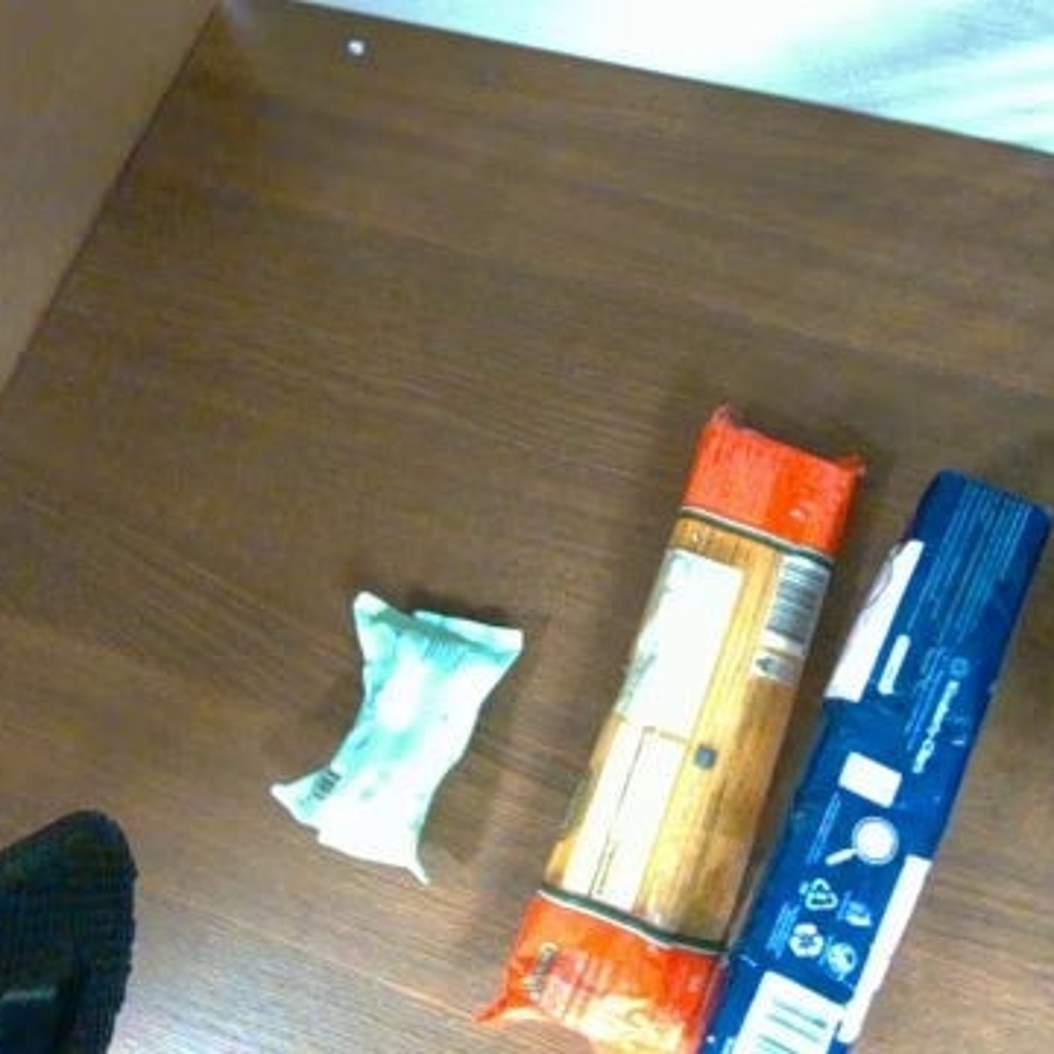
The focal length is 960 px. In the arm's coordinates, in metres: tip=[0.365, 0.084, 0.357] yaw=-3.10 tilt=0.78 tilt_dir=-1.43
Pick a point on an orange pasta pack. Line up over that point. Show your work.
Orange pasta pack: pixel (636, 903)
Spot straight below the gripper: (726, 846)
Offset right in the picture ≈ -0.039 m
Offset up in the picture ≈ -0.023 m
Picture right, in the arm's axes = (cos(yaw), sin(yaw)) = (cos(-3.10), sin(-3.10)) = (-0.999, -0.042)
Picture up, in the arm's axes = (-sin(yaw), cos(yaw)) = (0.042, -0.999)
Move = offset right · picture right + offset up · picture up = -0.039 · (-0.999, -0.042) + (-0.023) · (0.042, -0.999) = (0.038, 0.025) m
Target = tip + move = (0.365, 0.084) + (0.038, 0.025) = (0.403, 0.109) m
Length of the move = √(0.038² + 0.025²) = 0.045 m
Lined up before the move (within 0.02 m)? 0.045 ≥ 0.02, so no
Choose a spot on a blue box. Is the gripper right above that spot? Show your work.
Blue box: pixel (923, 657)
Spot straight below the gripper: (726, 846)
Offset right in the picture ≈ 0.082 m
Offset up in the picture ≈ 0.075 m
Picture right, in the arm's axes = (cos(yaw), sin(yaw)) = (cos(-3.10), sin(-3.10)) = (-0.999, -0.042)
Picture up, in the arm's axes = (-sin(yaw), cos(yaw)) = (0.042, -0.999)
Move = offset right · picture right + offset up · picture up = 0.082 · (-0.999, -0.042) + 0.075 · (0.042, -0.999) = (-0.079, -0.078) m
Target = tip + move = (0.365, 0.084) + (-0.079, -0.078) = (0.286, 0.006) m
Length of the move = √((-0.079)² + (-0.078)²) = 0.111 m
Lined up (within 0.02 m)? 0.111 ≥ 0.02, so no
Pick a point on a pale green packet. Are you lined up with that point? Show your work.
Pale green packet: pixel (440, 657)
Spot straight below the gripper: (726, 846)
Offset right in the picture ≈ -0.135 m
Offset up in the picture ≈ 0.084 m
Picture right, in the arm's axes = (cos(yaw), sin(yaw)) = (cos(-3.10), sin(-3.10)) = (-0.999, -0.042)
Picture up, in the arm's axes = (-sin(yaw), cos(yaw)) = (0.042, -0.999)
Move = offset right · picture right + offset up · picture up = -0.135 · (-0.999, -0.042) + 0.084 · (0.042, -0.999) = (0.138, -0.078) m
Target = tip + move = (0.365, 0.084) + (0.138, -0.078) = (0.503, 0.006) m
Length of the move = √(0.138² + (-0.078)²) = 0.159 m
Lined up (within 0.02 m)? 0.159 ≥ 0.02, so no
